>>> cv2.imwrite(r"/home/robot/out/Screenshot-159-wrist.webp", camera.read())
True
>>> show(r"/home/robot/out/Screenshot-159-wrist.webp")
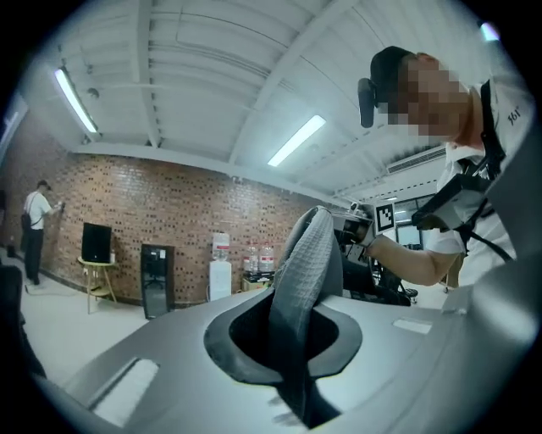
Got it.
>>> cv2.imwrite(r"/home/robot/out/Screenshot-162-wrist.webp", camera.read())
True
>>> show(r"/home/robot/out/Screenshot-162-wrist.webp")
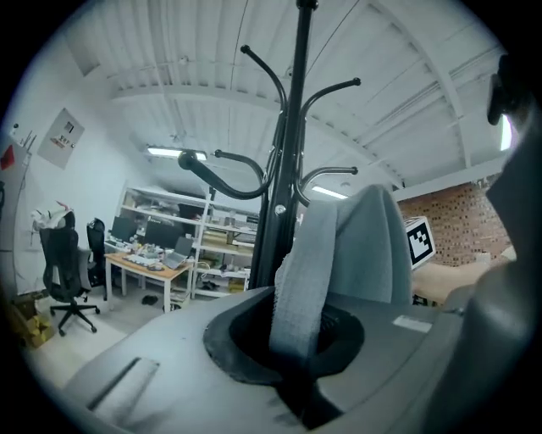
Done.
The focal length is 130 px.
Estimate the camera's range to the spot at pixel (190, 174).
2.76 meters.

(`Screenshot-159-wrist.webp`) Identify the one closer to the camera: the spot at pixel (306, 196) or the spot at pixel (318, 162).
The spot at pixel (318, 162).

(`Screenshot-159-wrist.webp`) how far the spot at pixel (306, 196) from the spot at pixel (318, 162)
1.00 meters.

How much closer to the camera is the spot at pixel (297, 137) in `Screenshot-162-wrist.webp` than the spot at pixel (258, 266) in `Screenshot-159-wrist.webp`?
1.90 meters.

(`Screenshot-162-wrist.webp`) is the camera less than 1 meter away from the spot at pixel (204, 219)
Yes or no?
No.

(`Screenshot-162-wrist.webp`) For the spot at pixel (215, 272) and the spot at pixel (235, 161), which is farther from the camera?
The spot at pixel (235, 161).

